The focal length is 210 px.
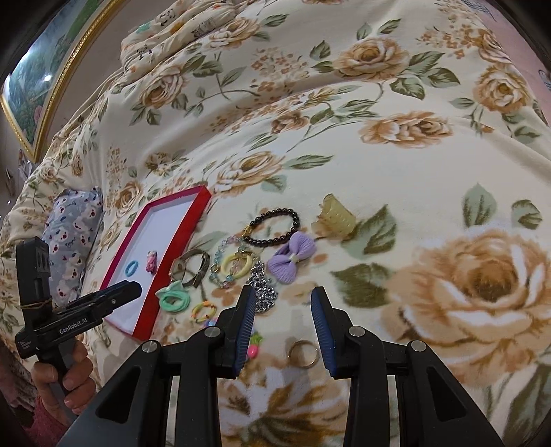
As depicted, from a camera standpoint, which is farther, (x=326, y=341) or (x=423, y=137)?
(x=423, y=137)

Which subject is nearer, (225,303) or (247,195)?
(225,303)

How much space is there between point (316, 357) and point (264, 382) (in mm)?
46

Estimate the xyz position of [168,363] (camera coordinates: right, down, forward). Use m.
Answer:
(-0.041, 0.052, 0.060)

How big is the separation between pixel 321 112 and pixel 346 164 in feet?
0.650

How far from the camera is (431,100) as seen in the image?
285 millimetres

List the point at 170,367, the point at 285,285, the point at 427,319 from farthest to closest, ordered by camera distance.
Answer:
the point at 285,285 > the point at 427,319 > the point at 170,367

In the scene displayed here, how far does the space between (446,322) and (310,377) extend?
106 mm

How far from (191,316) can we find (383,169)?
0.930 feet

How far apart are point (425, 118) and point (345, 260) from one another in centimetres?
28.5

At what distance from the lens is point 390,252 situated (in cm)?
16.2

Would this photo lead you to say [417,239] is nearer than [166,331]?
Yes

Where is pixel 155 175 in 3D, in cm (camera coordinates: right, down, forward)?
(-38.7, -16.0, 60.2)

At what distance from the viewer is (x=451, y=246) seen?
13.4 centimetres

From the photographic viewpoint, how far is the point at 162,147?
0.567 meters

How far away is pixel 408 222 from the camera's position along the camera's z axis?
170mm

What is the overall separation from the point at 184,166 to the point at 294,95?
355mm

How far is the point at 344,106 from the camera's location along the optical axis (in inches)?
14.56

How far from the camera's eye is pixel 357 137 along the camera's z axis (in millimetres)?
293

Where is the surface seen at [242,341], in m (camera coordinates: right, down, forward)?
(-0.014, 0.048, 0.077)

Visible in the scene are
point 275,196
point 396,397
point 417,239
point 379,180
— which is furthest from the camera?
point 275,196

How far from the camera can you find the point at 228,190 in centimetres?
35.4

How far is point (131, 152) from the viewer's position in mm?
575
